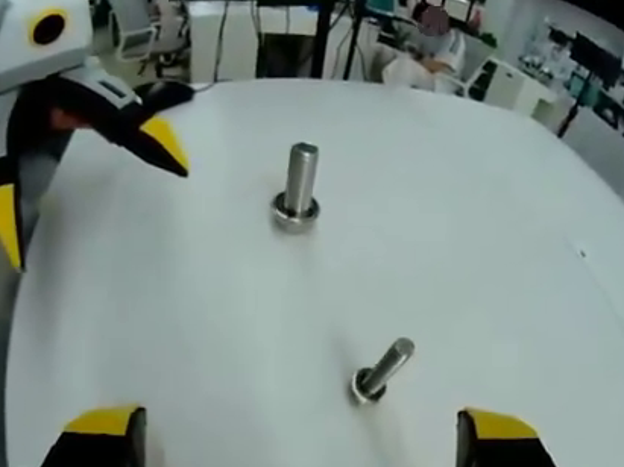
Question: Say the depth of the small bolt near column 381, row 369. Tell me briefly.
Answer: 13.7 centimetres from the camera.

Question: Assess if the spot at pixel column 474, row 355 is at a larger distance from the camera than the spot at pixel column 167, row 213.
Answer: Nope

Question: between the spot at pixel column 321, row 21 and the spot at pixel column 480, row 47 which is further from camera
Tell me briefly.
Answer: The spot at pixel column 480, row 47 is more distant.

